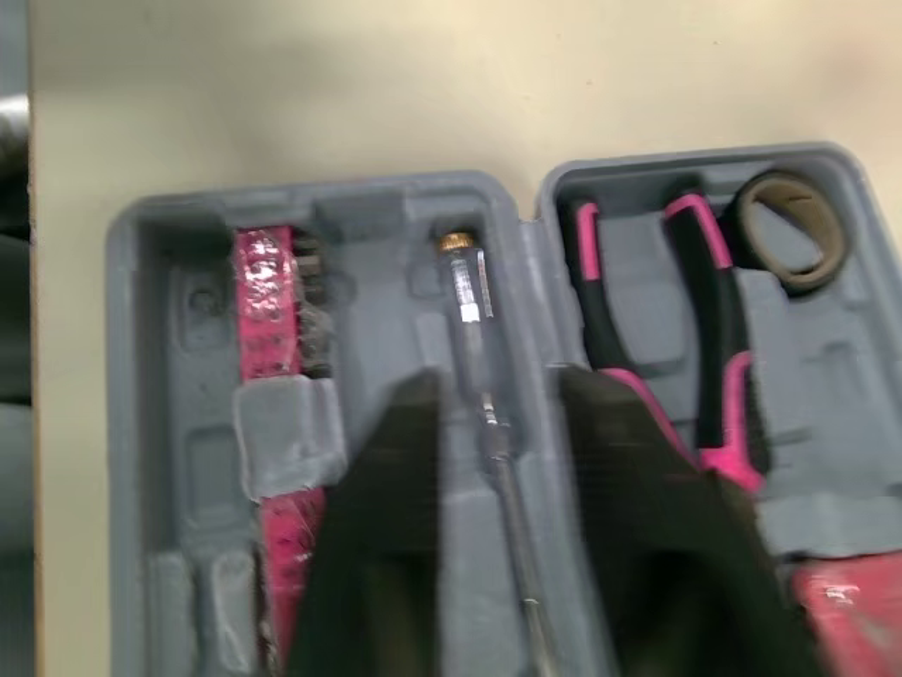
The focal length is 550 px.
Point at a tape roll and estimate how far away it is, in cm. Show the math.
Location: (781, 191)
Edges: (733, 200), (843, 264)
Span in pixels = √((843 − 733)² + (264 − 200)²) = 127 px
Physical span ≈ 4.4 cm
Depth = focal length × physical span / span in pixels = 550 × 4.4 / 127 = 19.1 cm
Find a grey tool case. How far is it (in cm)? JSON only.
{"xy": [828, 346], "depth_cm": 18.3}
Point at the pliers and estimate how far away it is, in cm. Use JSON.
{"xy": [730, 444], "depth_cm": 16.1}
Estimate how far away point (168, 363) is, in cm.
16.3
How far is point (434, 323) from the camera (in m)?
0.17
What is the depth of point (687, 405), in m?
0.17
